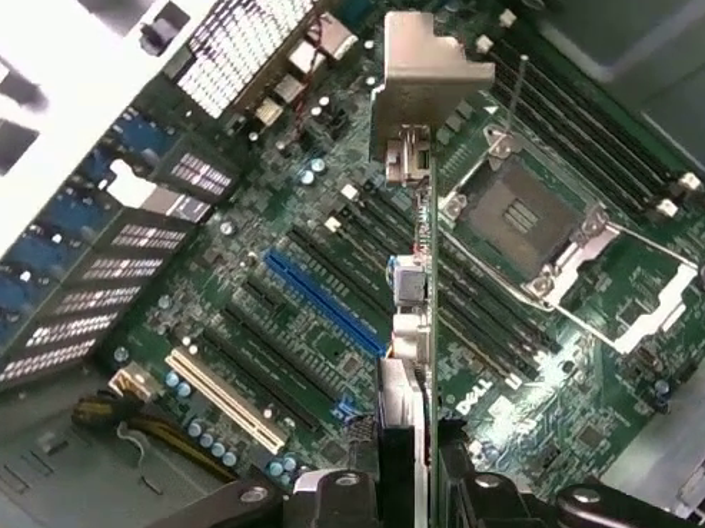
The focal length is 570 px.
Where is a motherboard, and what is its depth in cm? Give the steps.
Position in the image: (262, 329)
Edges: (217, 459), (574, 68)
Size in pixels = √((574 - 217)² + (459 - 68)²) = 529 px
True size ≈ 31.8 cm
Distance from the camera = focal length × true size / size in pixels = 570 × 31.8 / 529 = 34.3 cm
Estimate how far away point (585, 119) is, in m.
0.34
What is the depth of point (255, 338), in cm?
33.4
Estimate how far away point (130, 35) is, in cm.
19.0
